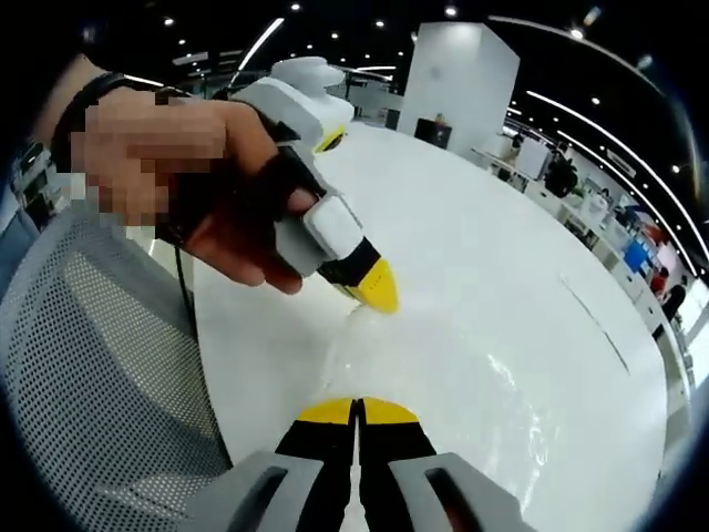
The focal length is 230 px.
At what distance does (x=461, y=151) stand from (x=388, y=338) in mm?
2527

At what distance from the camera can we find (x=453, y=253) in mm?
322

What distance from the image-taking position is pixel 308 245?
0.119 metres

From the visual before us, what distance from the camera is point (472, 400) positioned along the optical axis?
16.5 cm

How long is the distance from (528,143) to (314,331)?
2508mm

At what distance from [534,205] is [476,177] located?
11.94 inches

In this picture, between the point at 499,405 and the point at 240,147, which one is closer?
the point at 240,147

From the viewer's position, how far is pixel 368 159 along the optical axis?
0.621 m

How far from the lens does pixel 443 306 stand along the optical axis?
0.793 ft

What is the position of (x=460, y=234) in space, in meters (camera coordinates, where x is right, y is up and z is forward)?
(0.180, 0.079, 0.371)

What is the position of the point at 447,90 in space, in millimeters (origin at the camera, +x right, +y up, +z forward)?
(958, 1999, 1709)

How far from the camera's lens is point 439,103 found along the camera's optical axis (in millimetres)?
1842

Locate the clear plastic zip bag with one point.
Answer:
[443,388]

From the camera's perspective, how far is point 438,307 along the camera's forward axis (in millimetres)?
239

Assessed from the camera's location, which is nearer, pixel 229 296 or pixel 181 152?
pixel 181 152

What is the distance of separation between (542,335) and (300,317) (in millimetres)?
300

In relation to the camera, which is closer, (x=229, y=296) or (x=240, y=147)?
(x=240, y=147)

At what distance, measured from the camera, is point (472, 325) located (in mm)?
228
